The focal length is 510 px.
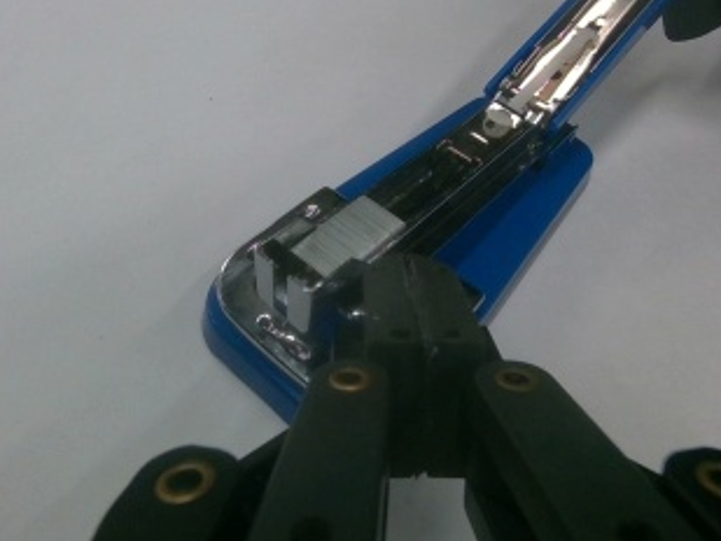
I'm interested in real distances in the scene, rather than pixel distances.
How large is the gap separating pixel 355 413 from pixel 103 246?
0.109 meters

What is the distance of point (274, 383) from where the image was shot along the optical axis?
0.112 meters

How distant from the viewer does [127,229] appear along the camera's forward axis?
0.146 metres

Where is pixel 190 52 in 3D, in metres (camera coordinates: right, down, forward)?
(-0.070, -0.089, 0.205)

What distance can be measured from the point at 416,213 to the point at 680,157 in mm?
137

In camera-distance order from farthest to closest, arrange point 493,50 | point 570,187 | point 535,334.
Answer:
point 493,50 > point 570,187 > point 535,334

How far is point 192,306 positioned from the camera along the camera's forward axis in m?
0.132

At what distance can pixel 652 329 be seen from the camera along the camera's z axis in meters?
0.142

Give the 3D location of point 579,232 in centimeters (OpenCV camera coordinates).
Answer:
(7.0, -1.2, 16.3)

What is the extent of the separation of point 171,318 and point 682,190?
0.176 meters

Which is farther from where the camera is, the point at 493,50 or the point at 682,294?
the point at 493,50

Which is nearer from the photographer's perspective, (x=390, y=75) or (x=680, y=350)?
(x=680, y=350)

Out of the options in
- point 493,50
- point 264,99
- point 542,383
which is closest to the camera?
point 542,383

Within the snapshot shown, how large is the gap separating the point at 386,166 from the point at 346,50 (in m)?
0.093

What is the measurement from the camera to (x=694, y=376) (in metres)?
0.134

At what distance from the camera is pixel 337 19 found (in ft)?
0.761

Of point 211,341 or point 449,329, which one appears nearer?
point 449,329

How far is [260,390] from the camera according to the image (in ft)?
0.382

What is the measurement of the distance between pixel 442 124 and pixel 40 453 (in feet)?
0.454

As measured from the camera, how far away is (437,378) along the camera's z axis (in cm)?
7.6

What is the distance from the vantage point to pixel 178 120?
17.8cm

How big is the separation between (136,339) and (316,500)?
9.0cm

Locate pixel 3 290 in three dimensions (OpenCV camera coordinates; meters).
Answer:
(-0.093, 0.005, 0.130)
